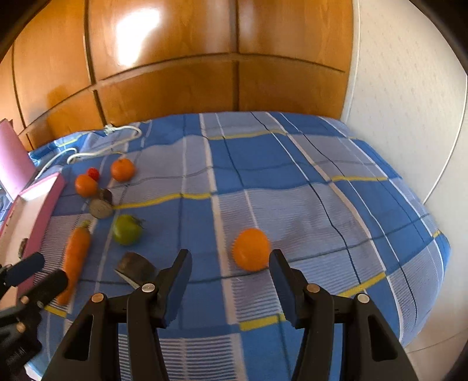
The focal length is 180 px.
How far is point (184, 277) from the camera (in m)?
0.10
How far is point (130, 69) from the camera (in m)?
0.30
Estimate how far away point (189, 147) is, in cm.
28.5
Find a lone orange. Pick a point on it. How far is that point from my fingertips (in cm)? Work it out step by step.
Where the fingertips would meet: at (231, 254), depth: about 12.9 cm
Lone orange: at (251, 249), depth: about 13.8 cm
Ahead = object depth - fingertip depth = 13.8 - 12.9 = 0.9 cm
Right of the fingertips: about 1.6 cm
Down from the fingertips: about -0.1 cm
Distance = sqrt(ahead^2 + right^2 + down^2) = sqrt(0.9^2 + 1.6^2 + (-0.1)^2) = 1.8 cm
